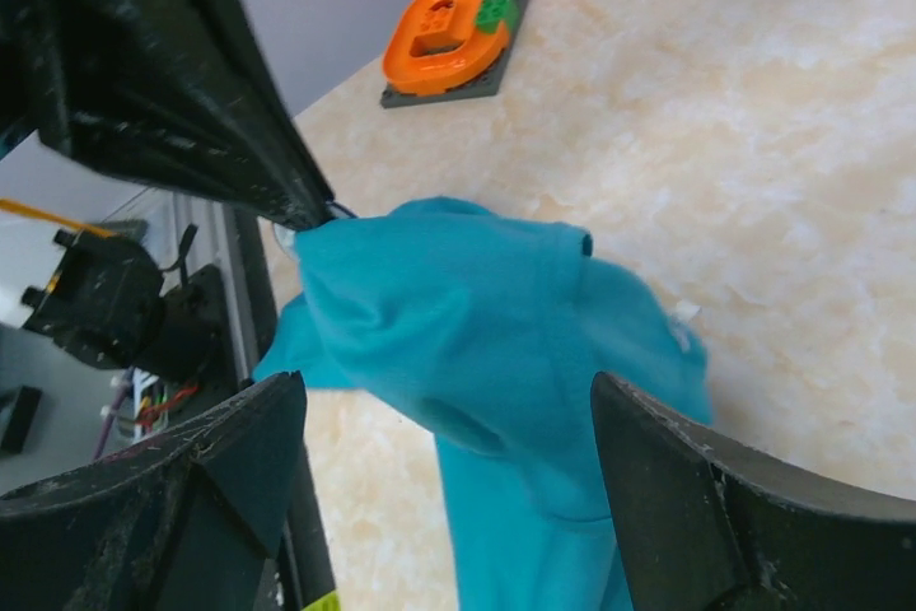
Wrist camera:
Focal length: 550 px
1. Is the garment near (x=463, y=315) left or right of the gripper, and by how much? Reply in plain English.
Probably 0.2 in to the right.
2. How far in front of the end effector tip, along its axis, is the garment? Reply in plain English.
Around 1.1 in forward.
